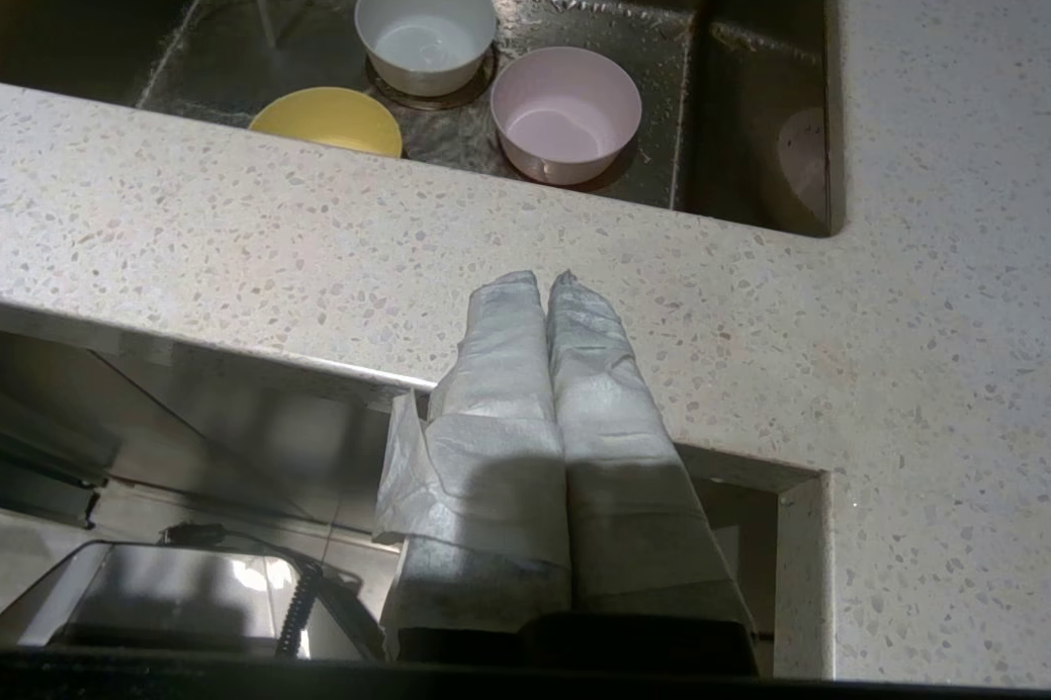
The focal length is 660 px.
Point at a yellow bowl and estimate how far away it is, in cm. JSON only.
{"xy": [337, 116], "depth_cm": 52.4}
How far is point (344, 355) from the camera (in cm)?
24.4
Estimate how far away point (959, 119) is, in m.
0.300
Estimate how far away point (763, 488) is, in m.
0.255
